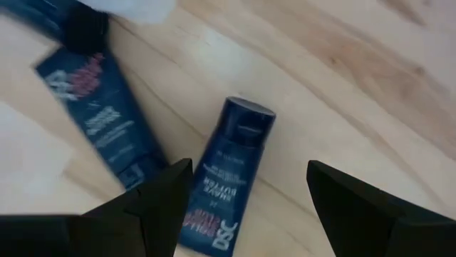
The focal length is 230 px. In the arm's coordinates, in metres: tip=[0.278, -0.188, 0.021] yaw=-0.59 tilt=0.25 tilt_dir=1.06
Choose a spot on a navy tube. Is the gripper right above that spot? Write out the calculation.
Navy tube: pixel (227, 180)
Spot straight below the gripper: (250, 165)
Gap right in the image ≈ -0.011 m
Gap up in the image ≈ -0.007 m
Image right, in the arm's axes = (cos(yaw), sin(yaw)) = (cos(-0.59), sin(-0.59)) = (0.831, -0.556)
Image up, in the arm's axes = (-sin(yaw), cos(yaw)) = (0.556, 0.831)
Move = gap right · image right + gap up · image up = -0.011 · (0.831, -0.556) + (-0.007) · (0.556, 0.831) = (-0.013, 0.000) m
Target = tip + move = (0.278, -0.188) + (-0.013, 0.000) = (0.265, -0.188) m
Length of the move = √((-0.013)² + 0.000²) = 0.013 m
Lined up (within 0.02 m)? 0.013 < 0.02, so yes
